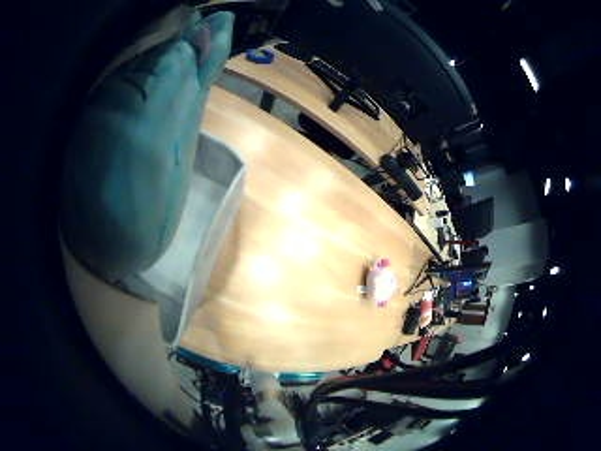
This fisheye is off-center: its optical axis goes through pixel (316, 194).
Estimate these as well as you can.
[INFO] pixel (x=423, y=233) behind pixel (x=410, y=307) (depth) (meters): 0.203
[INFO] more distant of pixel (x=275, y=93) / pixel (x=408, y=309): pixel (x=408, y=309)
[INFO] farther from lens, pixel (x=423, y=218) or pixel (x=277, y=138): pixel (x=423, y=218)
[INFO] pixel (x=427, y=284) observed depth (meters): 0.804
[INFO] distance pixel (x=408, y=309) to pixel (x=427, y=284) (meters): 0.321
